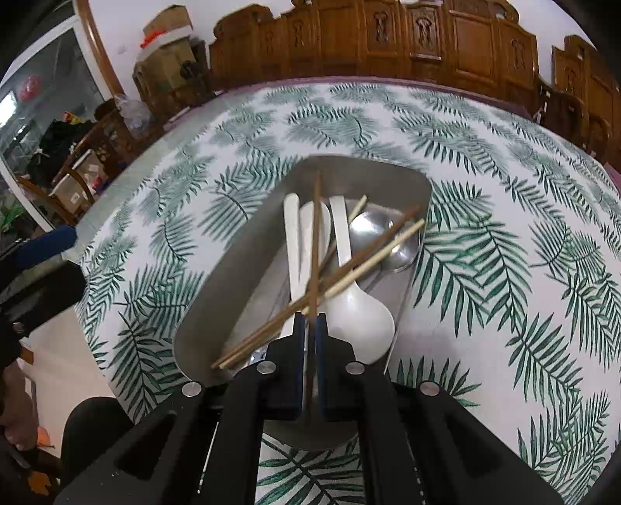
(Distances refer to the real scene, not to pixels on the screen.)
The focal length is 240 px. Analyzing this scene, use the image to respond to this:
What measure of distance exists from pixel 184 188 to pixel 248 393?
1.210 feet

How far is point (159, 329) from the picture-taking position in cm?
19.8

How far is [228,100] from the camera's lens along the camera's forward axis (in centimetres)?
68.2

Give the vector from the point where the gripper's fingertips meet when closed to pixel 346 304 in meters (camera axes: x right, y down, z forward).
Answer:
(0.025, -0.007, 0.032)

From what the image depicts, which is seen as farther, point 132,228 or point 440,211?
point 132,228

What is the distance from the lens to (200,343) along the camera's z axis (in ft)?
0.48

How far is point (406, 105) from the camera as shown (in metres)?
0.38

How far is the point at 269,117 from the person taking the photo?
44.7 centimetres

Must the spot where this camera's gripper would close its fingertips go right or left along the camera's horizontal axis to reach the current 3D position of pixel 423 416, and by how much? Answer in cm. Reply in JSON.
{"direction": "right", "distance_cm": 3.4}

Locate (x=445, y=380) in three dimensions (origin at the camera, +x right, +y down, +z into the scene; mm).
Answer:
(94, 81, 130)

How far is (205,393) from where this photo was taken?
66 mm

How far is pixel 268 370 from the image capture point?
0.253 ft

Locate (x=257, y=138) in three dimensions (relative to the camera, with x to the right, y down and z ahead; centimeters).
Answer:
(-9.3, -22.5, 38.8)

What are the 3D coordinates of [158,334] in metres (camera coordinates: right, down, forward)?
(-0.149, 0.071, 0.195)

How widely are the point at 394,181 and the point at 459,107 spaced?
15.94 inches

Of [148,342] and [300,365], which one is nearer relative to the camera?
[300,365]

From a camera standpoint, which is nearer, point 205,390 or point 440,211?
point 205,390

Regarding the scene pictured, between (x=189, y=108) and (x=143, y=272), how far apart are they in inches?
61.83

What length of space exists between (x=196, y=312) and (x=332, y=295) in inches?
3.72

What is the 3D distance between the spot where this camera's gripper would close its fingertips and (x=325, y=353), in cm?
3.9

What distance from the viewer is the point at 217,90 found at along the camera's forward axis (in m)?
1.42

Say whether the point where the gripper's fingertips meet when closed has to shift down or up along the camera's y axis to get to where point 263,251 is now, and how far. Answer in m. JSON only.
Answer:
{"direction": "up", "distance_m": 0.045}

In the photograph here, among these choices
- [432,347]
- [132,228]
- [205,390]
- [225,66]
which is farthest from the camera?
[225,66]

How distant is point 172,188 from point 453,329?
442 millimetres

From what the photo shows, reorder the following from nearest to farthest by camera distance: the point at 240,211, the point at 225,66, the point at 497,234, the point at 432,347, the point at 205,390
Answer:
the point at 205,390
the point at 432,347
the point at 497,234
the point at 240,211
the point at 225,66

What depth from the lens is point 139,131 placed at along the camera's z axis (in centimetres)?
119.6

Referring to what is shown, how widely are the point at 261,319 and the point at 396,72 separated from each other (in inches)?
50.37
